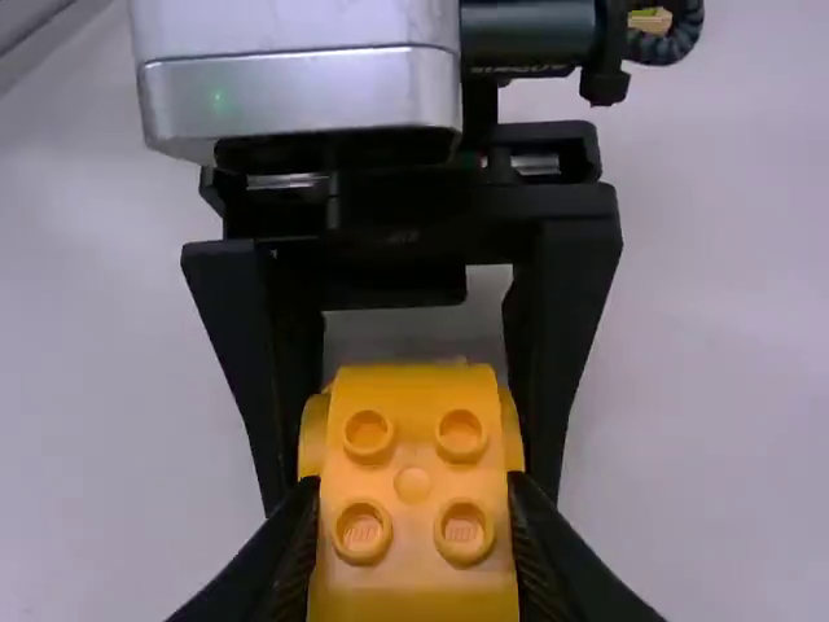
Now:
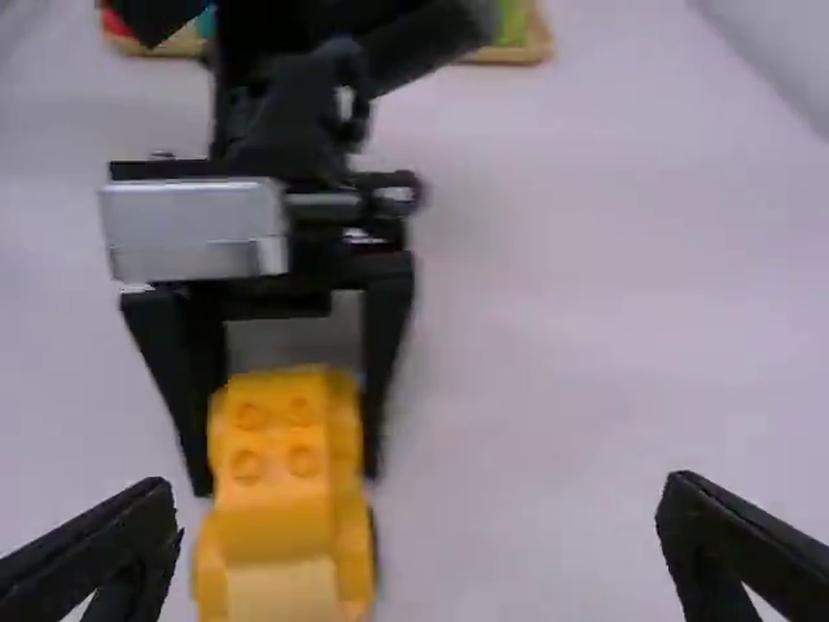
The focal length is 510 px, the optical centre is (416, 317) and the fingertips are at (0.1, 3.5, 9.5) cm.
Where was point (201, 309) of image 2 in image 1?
[293, 278]
